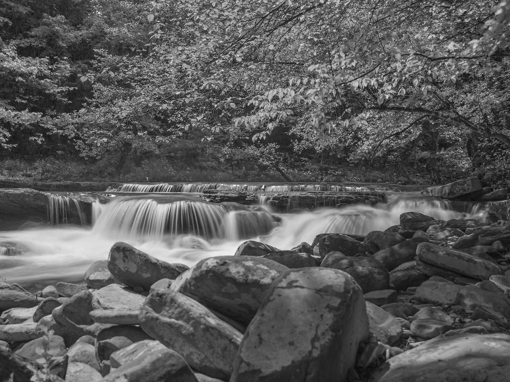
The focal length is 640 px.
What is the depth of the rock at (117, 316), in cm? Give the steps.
Edges: (89, 315), (138, 316)
Physical size ≈ 31.5 cm
Size in pixels = √((138 - 89)² + (316 - 315)²) = 49 px
Distance = focal length × physical size / size in pixels = 640 × 31.5 / 49 = 411.4 cm
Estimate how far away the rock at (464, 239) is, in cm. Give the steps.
Edges: (452, 246), (478, 238)
Physical size ≈ 26.6 cm
Size in pixels = √((478 - 452)² + (246 - 238)²) = 27 px
Distance = focal length × physical size / size in pixels = 640 × 26.6 / 27 = 630.5 cm
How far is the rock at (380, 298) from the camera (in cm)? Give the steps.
Edges: (365, 299), (397, 295)
Physical size ≈ 31.7 cm
Size in pixels = √((397 - 365)² + (299 - 295)²) = 32 px
Distance = focal length × physical size / size in pixels = 640 × 31.7 / 32 = 634.0 cm
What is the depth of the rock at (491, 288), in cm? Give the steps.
Edges: (476, 284), (503, 293)
Physical size ≈ 18.2 cm
Size in pixels = √((503 - 476)² + (293 - 284)²) = 28 px
Distance = focal length × physical size / size in pixels = 640 × 18.2 / 28 = 416.0 cm
